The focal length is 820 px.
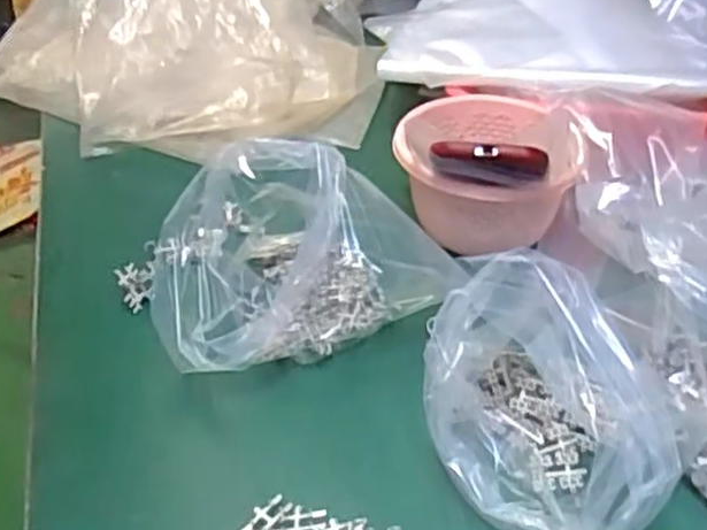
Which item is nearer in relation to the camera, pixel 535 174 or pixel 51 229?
pixel 535 174

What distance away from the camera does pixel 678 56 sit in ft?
2.31

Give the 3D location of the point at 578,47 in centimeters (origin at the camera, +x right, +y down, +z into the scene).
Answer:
(19.5, -18.8, 70.2)

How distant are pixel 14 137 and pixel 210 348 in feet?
6.10

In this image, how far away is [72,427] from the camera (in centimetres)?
53.2

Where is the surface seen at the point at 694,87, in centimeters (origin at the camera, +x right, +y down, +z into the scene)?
(28.4, -14.7, 66.9)

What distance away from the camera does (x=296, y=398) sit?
555 millimetres

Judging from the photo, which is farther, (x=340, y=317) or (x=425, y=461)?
(x=340, y=317)

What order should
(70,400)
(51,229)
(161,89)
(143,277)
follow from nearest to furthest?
(70,400)
(143,277)
(51,229)
(161,89)

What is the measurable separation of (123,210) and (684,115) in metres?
0.48

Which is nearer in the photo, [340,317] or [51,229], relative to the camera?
[340,317]

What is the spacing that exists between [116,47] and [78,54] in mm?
65

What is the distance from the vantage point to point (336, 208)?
51.4 cm

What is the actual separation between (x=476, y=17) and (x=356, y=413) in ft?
1.39

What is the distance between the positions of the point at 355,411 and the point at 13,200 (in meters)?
1.61

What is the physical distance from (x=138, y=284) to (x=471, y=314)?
0.906 feet

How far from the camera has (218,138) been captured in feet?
2.60

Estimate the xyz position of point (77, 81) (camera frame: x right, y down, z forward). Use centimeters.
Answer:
(-27.6, -18.4, 83.0)

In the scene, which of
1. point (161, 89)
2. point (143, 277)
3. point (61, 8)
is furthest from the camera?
point (61, 8)

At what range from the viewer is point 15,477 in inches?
56.95

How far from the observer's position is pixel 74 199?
74.2cm

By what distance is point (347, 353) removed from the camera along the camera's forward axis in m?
0.58

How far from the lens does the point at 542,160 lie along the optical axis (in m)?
0.56
